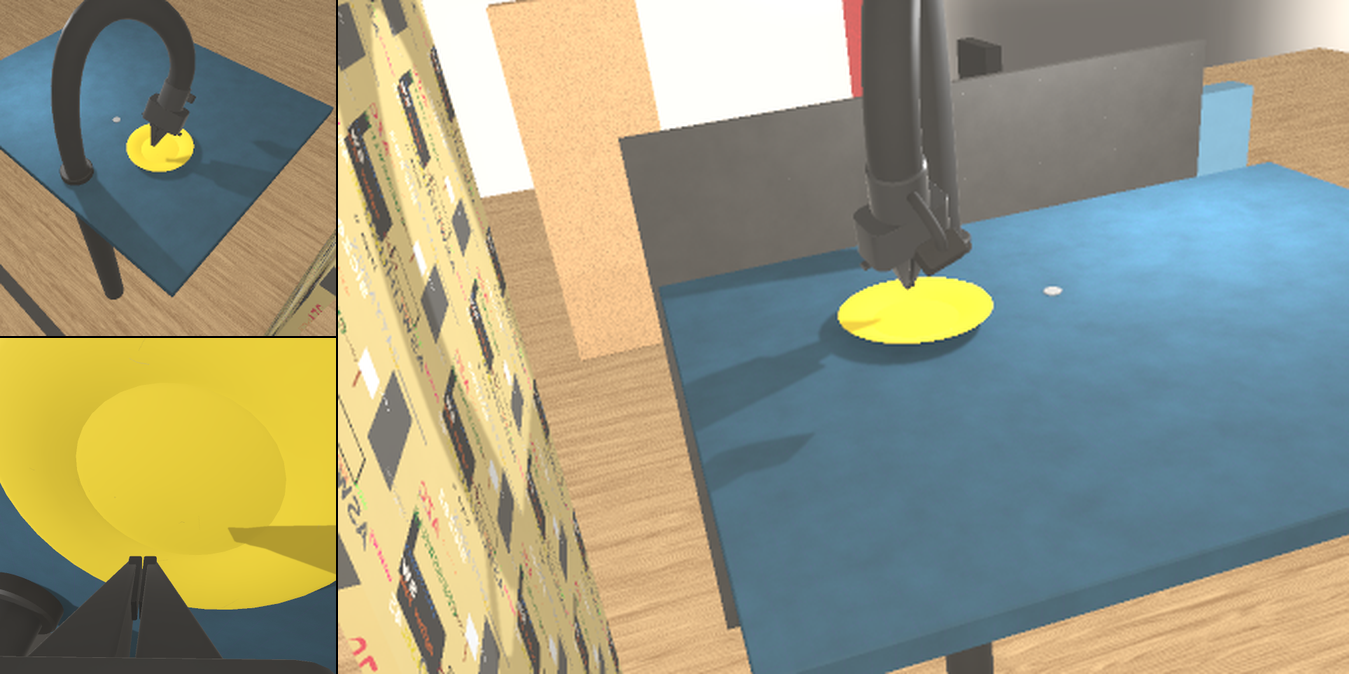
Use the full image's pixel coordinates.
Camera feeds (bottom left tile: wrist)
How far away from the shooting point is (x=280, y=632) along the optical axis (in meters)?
0.24

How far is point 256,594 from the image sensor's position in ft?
0.60

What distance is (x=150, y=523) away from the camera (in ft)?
0.58

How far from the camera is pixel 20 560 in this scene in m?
0.25

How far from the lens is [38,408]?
0.425 ft

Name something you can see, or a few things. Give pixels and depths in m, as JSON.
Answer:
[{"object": "plate", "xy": [194, 457], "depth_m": 0.138}]

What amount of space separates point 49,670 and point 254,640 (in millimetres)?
235

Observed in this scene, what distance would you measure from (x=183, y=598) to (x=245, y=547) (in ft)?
0.20

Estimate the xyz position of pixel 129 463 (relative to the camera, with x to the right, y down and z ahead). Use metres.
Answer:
(-0.020, -0.022, 0.149)

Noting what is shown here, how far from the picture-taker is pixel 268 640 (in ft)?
0.82

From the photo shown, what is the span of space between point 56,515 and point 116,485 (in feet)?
0.15

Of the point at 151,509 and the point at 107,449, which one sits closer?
the point at 107,449

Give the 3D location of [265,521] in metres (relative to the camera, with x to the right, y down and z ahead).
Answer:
(0.052, 0.008, 0.156)

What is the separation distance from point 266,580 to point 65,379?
0.15 meters

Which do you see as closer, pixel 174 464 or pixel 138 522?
pixel 174 464

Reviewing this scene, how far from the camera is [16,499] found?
0.17m

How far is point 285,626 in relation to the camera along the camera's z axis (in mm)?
230
